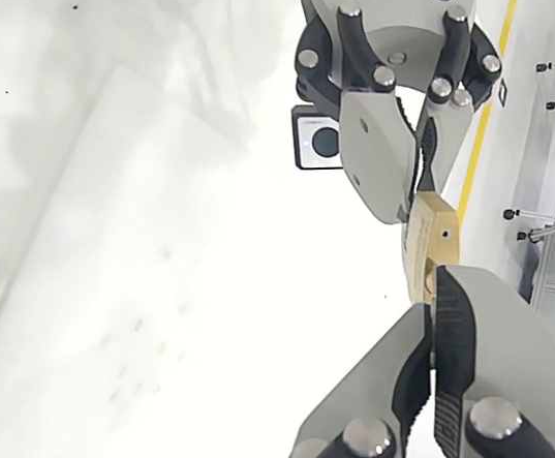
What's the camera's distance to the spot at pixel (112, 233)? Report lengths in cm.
33.4cm.

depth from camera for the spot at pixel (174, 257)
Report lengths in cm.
36.4cm.

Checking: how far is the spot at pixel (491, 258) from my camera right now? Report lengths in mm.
2416mm.

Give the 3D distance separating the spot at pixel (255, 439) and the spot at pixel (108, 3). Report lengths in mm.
329mm.

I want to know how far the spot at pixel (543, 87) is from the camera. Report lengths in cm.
281.6cm.

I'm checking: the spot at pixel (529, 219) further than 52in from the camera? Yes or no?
Yes.

